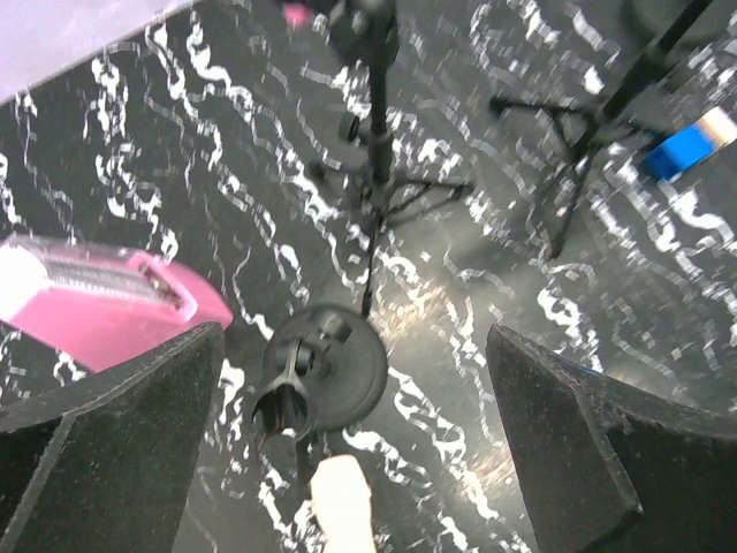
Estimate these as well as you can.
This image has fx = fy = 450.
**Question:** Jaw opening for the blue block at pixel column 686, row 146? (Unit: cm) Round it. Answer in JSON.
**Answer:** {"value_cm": 3}

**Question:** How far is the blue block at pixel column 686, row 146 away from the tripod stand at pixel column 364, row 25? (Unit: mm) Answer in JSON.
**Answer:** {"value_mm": 378}

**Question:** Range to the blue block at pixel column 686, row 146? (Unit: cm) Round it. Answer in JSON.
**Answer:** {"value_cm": 42}

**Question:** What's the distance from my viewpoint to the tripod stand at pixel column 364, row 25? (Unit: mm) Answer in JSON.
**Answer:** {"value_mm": 195}

